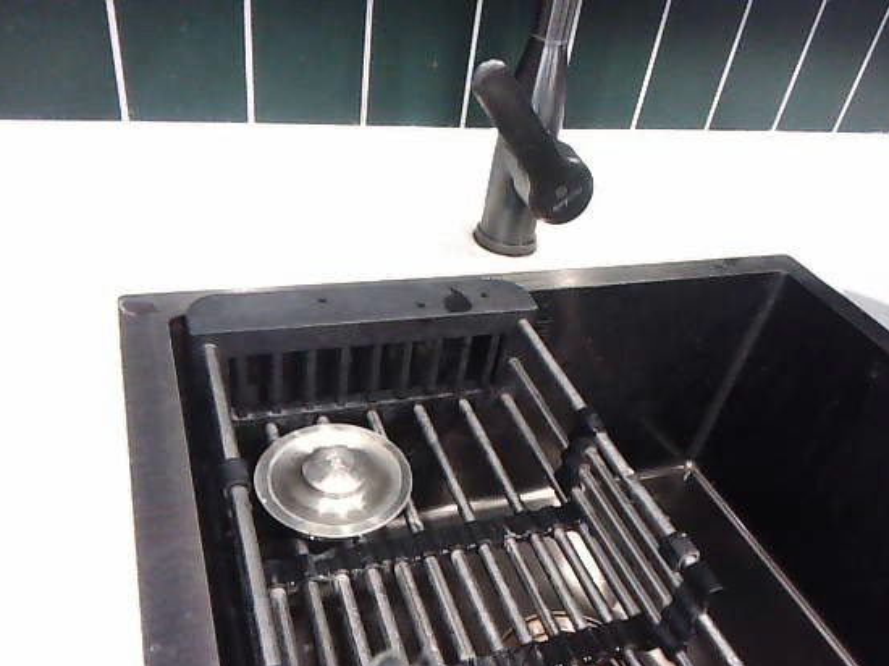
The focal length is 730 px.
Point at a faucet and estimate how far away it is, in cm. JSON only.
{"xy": [540, 181], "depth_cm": 43.8}
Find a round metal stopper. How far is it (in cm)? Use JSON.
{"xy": [332, 480], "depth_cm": 39.9}
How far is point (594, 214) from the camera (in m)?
0.613
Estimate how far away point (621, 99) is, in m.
0.596
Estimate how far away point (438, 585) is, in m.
0.379
